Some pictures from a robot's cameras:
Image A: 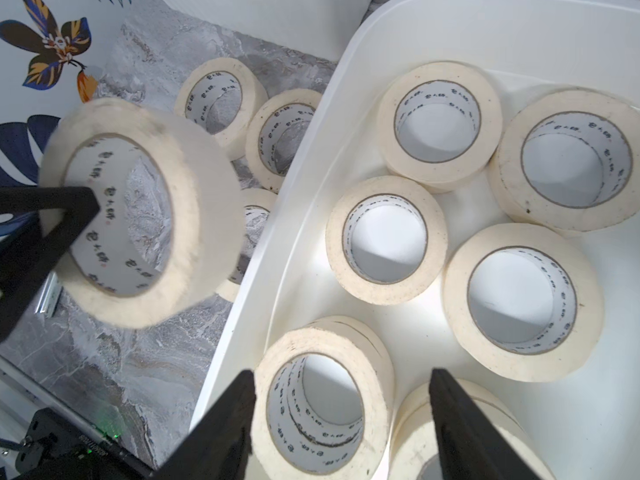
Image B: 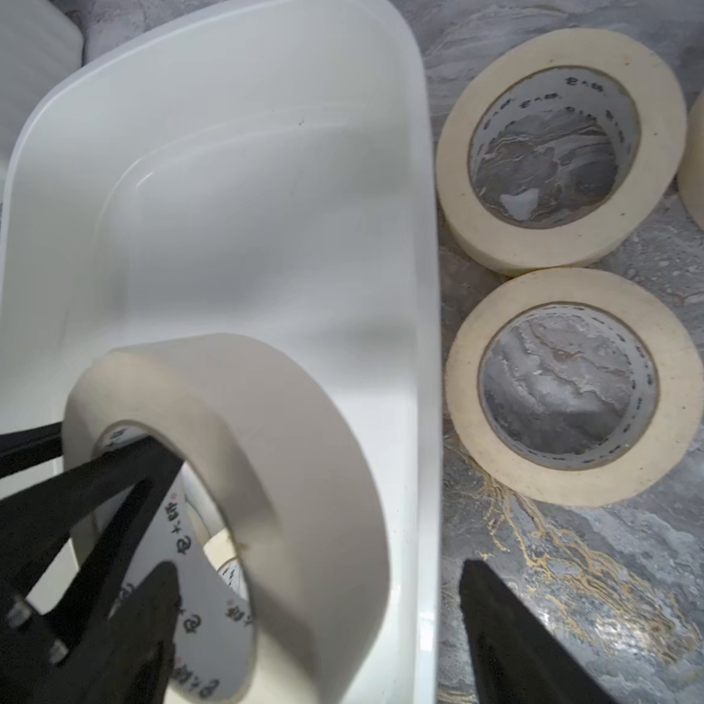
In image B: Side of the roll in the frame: right.
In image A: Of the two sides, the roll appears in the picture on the left.
